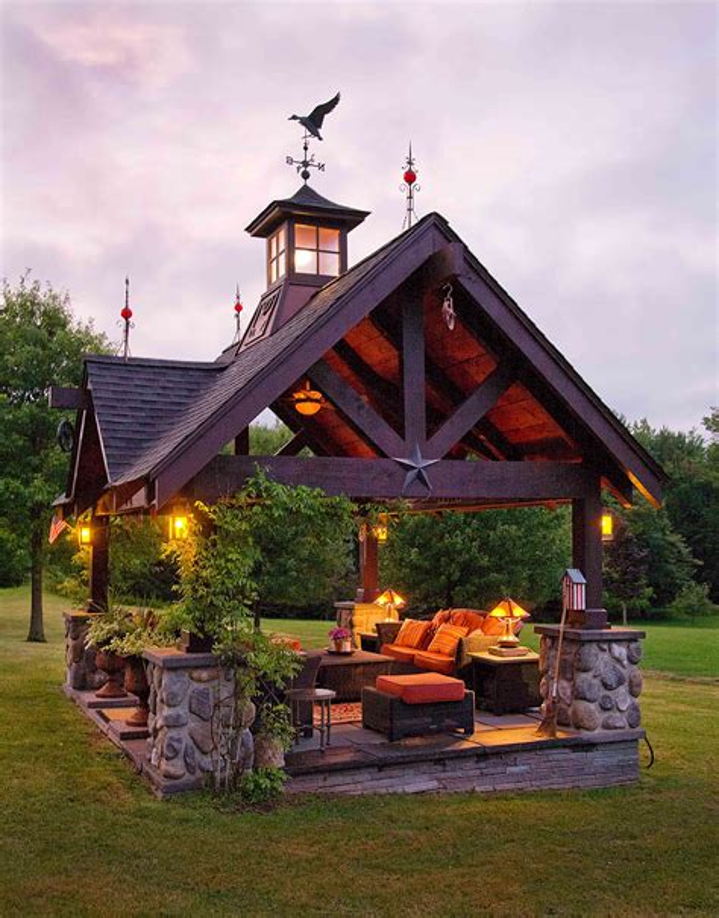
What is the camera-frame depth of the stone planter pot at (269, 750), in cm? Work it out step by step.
Edges: (269, 735), (269, 768)
Physical size across the view ~ 29.4 cm
Apparent size = 768 - 735 = 33 px
Focal length ~ 920 px
Distance from the camera = focal length * physical size / apparent size = 920 * 29.4 / 33 = 819.6 cm
